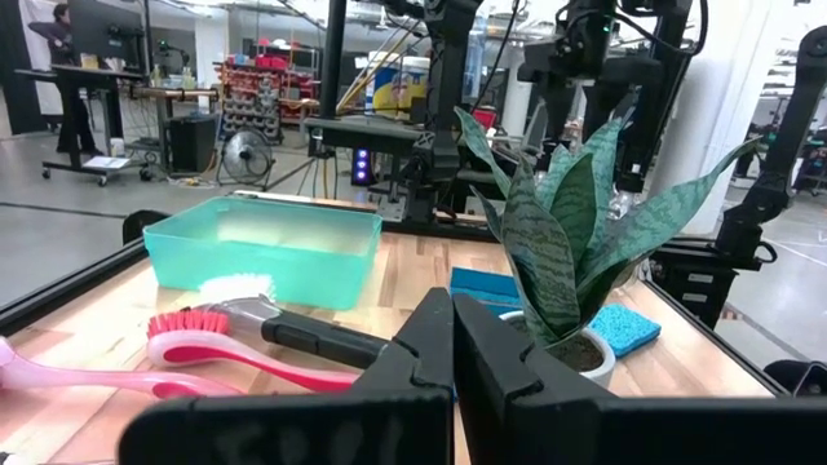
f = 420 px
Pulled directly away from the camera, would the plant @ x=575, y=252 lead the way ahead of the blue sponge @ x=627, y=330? no
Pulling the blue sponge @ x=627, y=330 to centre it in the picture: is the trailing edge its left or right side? right
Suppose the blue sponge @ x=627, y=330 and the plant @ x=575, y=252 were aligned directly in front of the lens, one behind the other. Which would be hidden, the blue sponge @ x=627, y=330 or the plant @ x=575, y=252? the blue sponge
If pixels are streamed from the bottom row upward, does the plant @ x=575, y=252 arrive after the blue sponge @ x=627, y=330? yes
